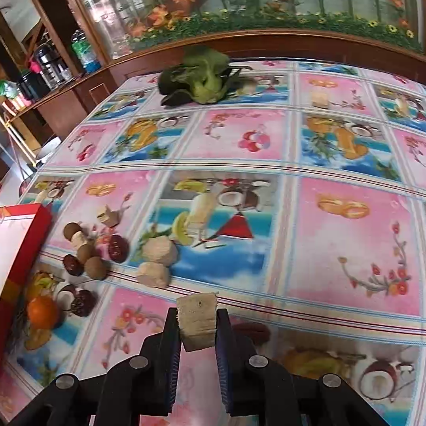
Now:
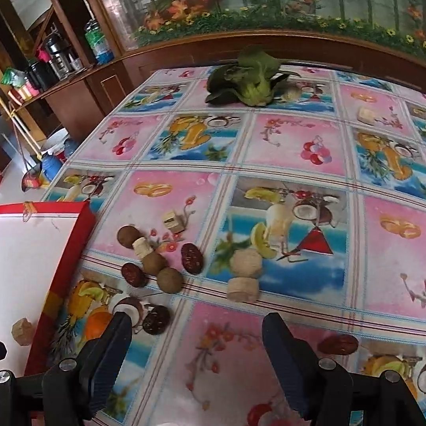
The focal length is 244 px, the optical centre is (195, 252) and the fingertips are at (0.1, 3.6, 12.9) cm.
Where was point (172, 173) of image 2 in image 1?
[118, 173]
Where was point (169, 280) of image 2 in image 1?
[93, 267]
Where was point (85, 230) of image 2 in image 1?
[42, 228]
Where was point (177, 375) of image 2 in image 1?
[96, 353]
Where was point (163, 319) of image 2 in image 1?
[87, 302]
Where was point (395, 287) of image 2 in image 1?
[329, 272]
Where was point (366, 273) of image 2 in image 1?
[291, 257]
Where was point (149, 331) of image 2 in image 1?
[77, 313]
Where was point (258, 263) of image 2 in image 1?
[167, 248]
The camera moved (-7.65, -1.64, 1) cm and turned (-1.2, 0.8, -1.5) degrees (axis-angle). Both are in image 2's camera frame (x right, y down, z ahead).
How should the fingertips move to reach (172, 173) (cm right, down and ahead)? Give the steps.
In image 1: (118, 173)
Lens distortion: too large to triangulate
Depth ≈ 29.2 cm
Right of the camera ≈ -2.9 cm
Down from the camera ≈ -9.9 cm
From the fingertips = (right, down, depth) - fingertips = (-2.9, -9.9, 29.2) - (0.1, 3.6, 12.9) = (-3.0, -13.5, 16.3) cm
Between the fingers? no
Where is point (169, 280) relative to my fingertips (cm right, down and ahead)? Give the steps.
In image 1: (93, 267)
Lens distortion: too large to triangulate
Depth ≈ 20.3 cm
Right of the camera = (x - centre x) · depth / focal length = (169 - 195) · 20.3 / 244 = -2.2 cm
Down from the camera = (y - centre y) · depth / focal length = (280 - 252) · 20.3 / 244 = 2.3 cm
From the fingertips = (right, down, depth) - fingertips = (-2.2, 2.3, 20.3) - (0.1, 3.6, 12.9) = (-2.3, -1.3, 7.4) cm
Between the fingers? no
